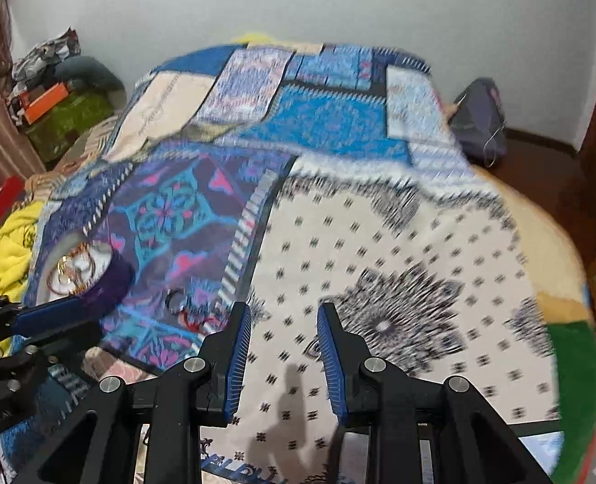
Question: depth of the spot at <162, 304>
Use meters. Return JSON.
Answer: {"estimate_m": 0.204}

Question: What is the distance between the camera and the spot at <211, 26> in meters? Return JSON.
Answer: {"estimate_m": 1.033}

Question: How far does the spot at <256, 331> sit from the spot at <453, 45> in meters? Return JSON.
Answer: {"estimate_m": 1.497}

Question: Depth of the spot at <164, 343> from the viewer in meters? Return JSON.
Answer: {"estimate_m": 0.182}

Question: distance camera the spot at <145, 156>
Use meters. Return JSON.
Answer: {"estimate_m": 0.318}

